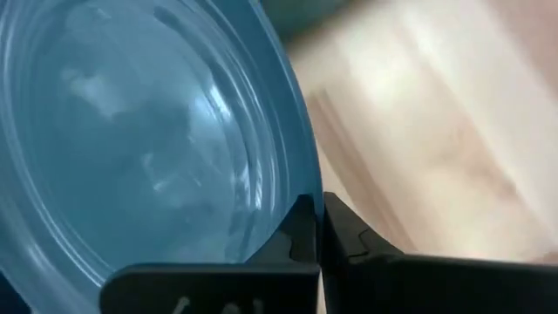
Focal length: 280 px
Query: What distance is there between the surface at column 195, row 242 and the surface at column 105, row 243?
Result: about 5.6 centimetres
Query: Distance of the surface at column 146, row 74 from the lens?
Result: about 13.1 centimetres
Query: Can you see whether the surface at column 179, row 224 or the surface at column 301, row 258 is farther from the camera?
Result: the surface at column 179, row 224
Query: How far off is the surface at column 304, row 182 from whoever took this picture?
Result: about 10.6 centimetres
